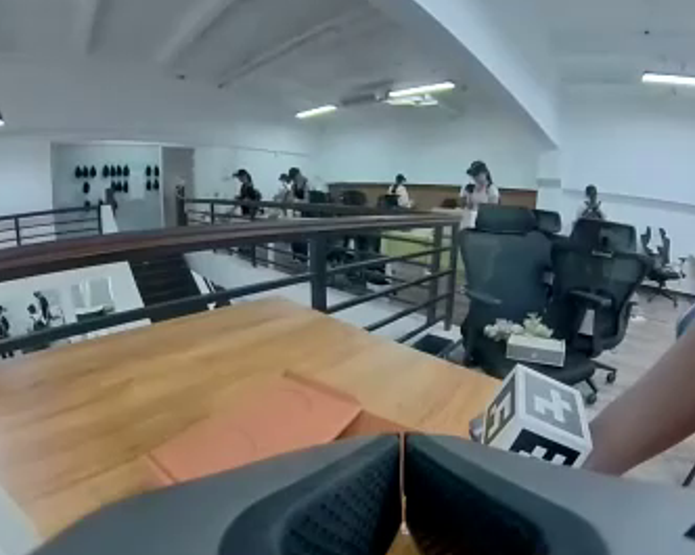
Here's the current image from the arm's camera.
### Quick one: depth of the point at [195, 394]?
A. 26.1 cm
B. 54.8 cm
B

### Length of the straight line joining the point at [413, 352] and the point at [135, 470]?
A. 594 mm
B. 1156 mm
A

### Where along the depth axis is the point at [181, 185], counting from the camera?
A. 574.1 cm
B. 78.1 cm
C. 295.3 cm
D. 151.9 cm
A

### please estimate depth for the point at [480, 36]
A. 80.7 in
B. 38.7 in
A

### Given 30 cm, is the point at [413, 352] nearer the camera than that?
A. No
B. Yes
A

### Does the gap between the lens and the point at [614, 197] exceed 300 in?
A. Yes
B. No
B

